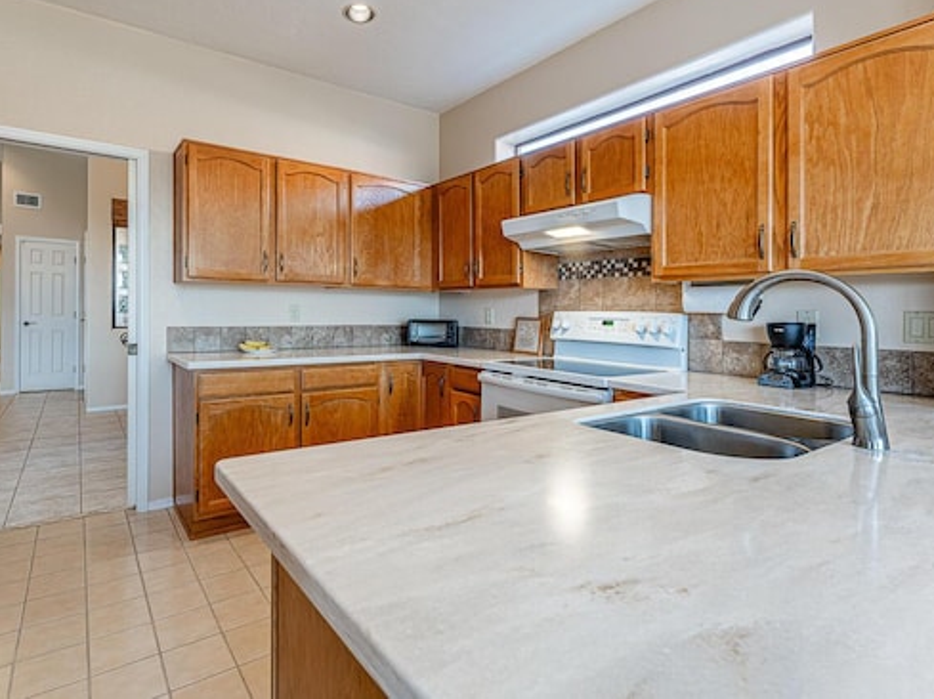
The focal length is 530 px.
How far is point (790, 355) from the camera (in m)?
2.029
